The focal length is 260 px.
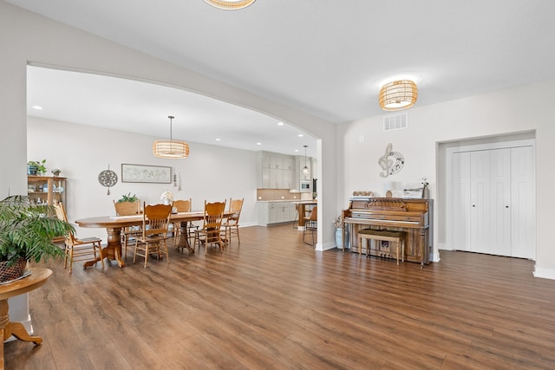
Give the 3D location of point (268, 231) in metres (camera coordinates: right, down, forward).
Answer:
(-0.28, 1.42, 8.02)

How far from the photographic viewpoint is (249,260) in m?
4.58

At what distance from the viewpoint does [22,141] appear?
2.16 meters

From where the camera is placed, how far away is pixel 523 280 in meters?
3.49

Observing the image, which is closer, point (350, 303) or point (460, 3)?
point (460, 3)

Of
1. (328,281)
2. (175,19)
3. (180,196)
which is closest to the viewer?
(175,19)

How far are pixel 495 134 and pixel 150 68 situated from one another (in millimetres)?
4929

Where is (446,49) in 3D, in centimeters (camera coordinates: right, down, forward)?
(181, -145, 284)

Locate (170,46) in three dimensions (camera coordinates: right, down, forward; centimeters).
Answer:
(-112, -146, 277)

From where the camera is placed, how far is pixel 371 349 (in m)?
1.98

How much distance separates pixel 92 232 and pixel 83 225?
2639 mm

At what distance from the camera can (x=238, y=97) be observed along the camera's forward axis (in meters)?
3.87

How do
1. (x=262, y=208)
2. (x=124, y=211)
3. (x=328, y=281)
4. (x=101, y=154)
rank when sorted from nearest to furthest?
1. (x=328, y=281)
2. (x=124, y=211)
3. (x=101, y=154)
4. (x=262, y=208)

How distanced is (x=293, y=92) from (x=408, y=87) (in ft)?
5.24

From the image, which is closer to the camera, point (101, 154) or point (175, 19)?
point (175, 19)

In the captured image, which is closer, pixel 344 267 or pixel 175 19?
pixel 175 19

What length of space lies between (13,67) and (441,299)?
14.9 ft

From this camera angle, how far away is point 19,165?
2.14 metres

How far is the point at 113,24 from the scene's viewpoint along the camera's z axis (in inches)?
94.7

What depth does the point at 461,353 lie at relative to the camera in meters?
1.92

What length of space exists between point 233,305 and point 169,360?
0.96m

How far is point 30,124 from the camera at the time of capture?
5.43 meters

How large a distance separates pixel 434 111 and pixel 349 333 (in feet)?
13.3
